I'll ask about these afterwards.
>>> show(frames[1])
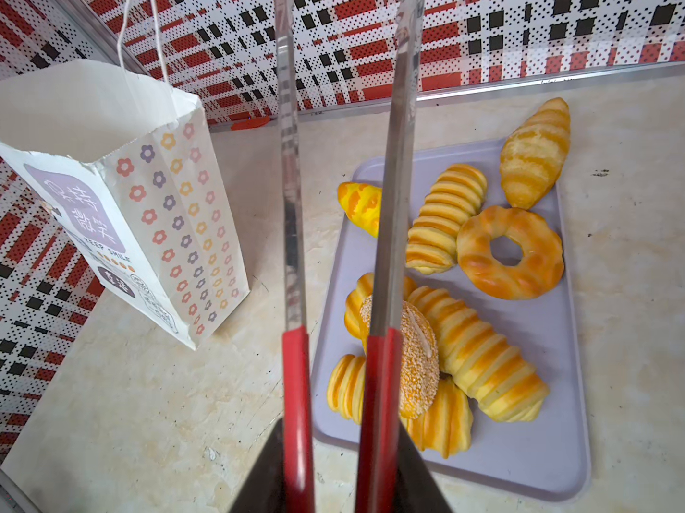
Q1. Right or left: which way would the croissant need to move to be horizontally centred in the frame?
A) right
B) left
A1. B) left

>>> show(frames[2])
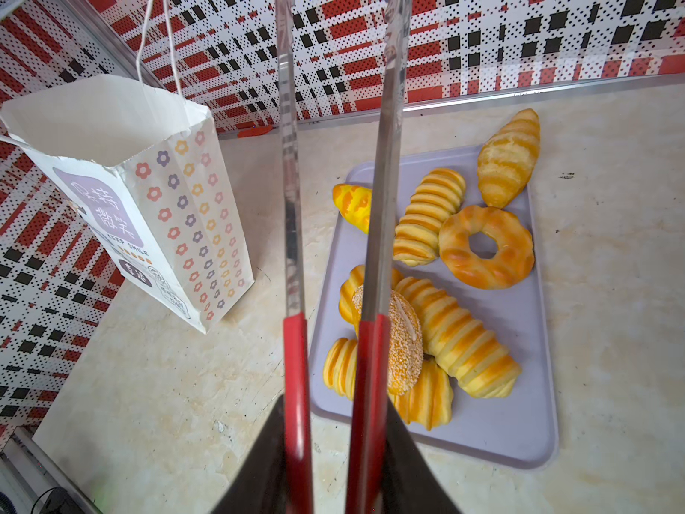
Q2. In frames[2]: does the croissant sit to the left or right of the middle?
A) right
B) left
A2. A) right

